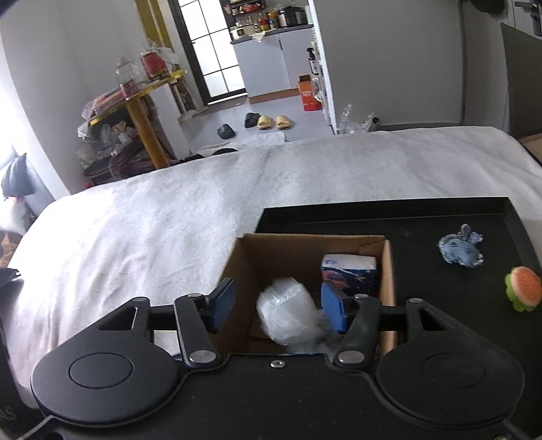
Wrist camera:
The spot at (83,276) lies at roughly 0.423 meters from the camera.
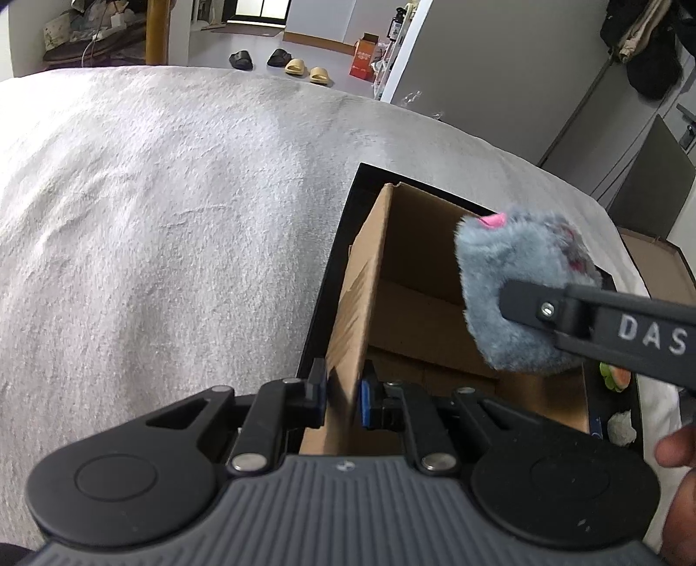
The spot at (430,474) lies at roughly 0.056 meters from the camera.
